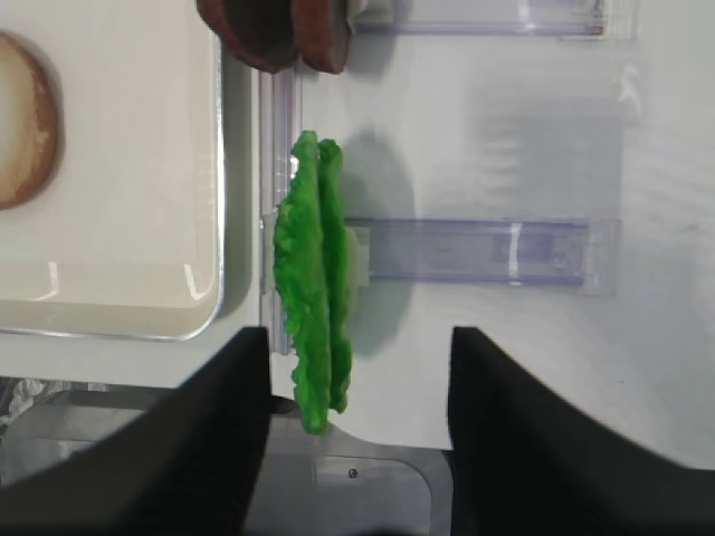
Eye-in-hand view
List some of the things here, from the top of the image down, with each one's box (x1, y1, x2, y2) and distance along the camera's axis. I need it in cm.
- white tray: [0, 0, 225, 339], 30.4 cm
- brown toy patty: [292, 0, 351, 74], 19.9 cm
- brown toy patty: [197, 0, 298, 73], 21.7 cm
- brown toy patty: [0, 32, 58, 209], 27.8 cm
- green toy lettuce: [274, 132, 352, 434], 17.6 cm

